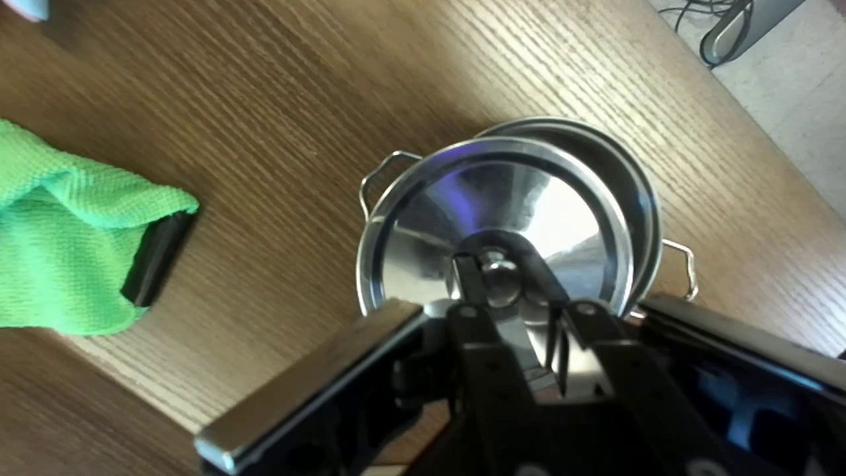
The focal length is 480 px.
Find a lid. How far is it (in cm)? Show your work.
Pixel: (506, 184)
Edge pixels: (366, 225), (626, 224)
Size in pixels = √((626 − 366)² + (225 − 224)²) = 260 px
Real size ≈ 10.0 cm
Depth = focal length × real size ÷ size in pixels = 480 × 10.0 ÷ 260 = 18.5 cm
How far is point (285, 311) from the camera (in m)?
0.23
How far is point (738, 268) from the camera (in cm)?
23.8
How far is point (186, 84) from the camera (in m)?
0.21
